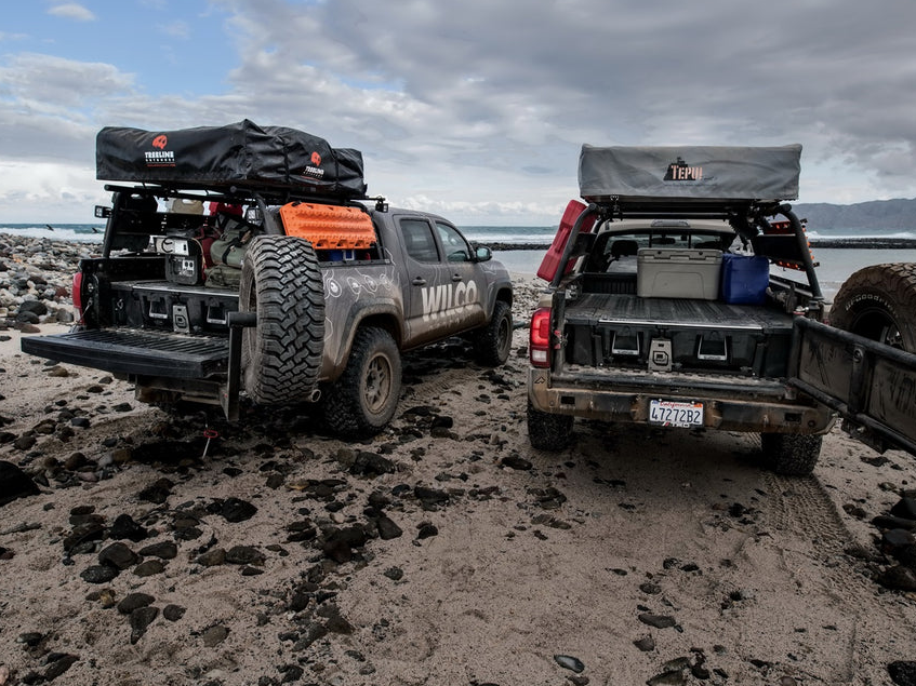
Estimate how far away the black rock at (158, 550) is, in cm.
328.5
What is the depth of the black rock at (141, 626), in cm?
274.6
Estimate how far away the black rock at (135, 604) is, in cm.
286.0
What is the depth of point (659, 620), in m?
2.877
